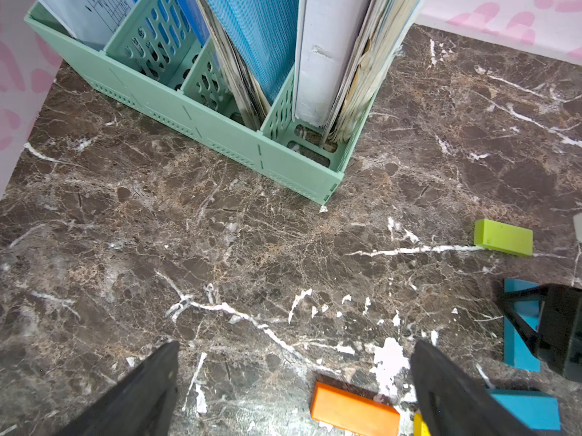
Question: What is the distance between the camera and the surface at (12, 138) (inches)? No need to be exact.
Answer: ~12 in

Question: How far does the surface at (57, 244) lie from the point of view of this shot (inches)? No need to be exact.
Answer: ~11 in

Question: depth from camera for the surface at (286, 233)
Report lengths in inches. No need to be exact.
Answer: ~12 in

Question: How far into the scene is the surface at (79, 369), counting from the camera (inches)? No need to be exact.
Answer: ~10 in

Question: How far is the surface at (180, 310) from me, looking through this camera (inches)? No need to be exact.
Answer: ~11 in

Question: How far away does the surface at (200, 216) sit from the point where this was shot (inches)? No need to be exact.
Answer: ~11 in

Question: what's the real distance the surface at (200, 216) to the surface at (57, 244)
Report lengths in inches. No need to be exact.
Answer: ~6 in

